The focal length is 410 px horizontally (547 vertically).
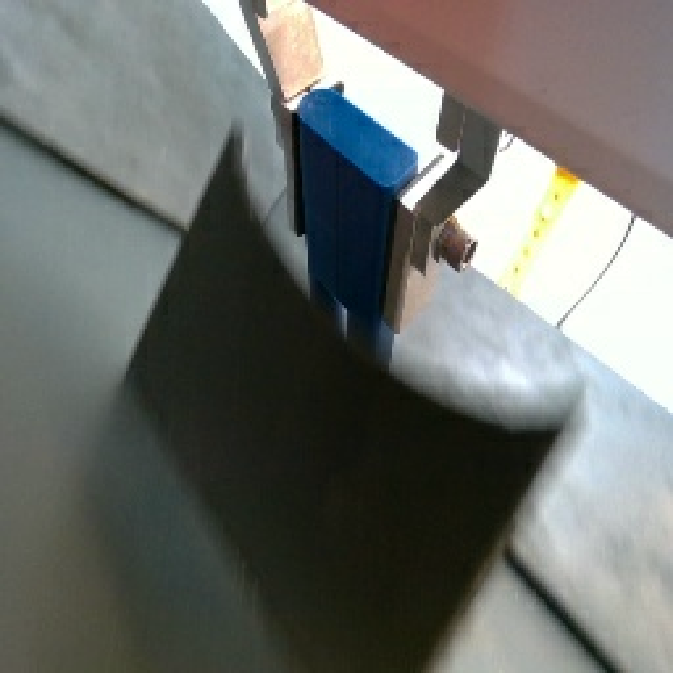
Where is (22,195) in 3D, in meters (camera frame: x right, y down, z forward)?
(-0.152, -0.053, 0.202)

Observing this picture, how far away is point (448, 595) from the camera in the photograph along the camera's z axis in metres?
0.085

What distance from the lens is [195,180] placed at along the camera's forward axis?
39.5cm

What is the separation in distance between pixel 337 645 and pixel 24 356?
0.103 meters

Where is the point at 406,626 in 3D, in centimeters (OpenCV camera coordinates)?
(1.7, 4.7, 8.9)

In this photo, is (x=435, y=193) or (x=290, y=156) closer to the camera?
(x=435, y=193)

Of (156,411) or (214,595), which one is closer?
(214,595)

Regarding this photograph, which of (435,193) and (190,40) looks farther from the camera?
(190,40)

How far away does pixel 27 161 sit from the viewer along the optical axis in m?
0.250

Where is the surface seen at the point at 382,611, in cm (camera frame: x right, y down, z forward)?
(1.2, 4.6, 9.2)

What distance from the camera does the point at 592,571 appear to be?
0.270 m

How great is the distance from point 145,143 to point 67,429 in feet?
0.971

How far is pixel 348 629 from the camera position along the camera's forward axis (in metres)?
0.095

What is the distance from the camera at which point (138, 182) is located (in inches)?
13.27

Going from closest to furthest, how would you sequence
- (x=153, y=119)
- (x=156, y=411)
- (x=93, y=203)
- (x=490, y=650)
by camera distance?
(x=156, y=411) → (x=490, y=650) → (x=93, y=203) → (x=153, y=119)

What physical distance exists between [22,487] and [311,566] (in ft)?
0.212

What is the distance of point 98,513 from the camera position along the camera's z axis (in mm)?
93

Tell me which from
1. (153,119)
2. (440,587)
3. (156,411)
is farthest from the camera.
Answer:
(153,119)

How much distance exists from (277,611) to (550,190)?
50.8 cm

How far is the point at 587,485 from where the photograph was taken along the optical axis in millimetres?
305

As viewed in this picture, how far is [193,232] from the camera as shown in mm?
139

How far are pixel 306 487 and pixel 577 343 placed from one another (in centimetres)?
37.8
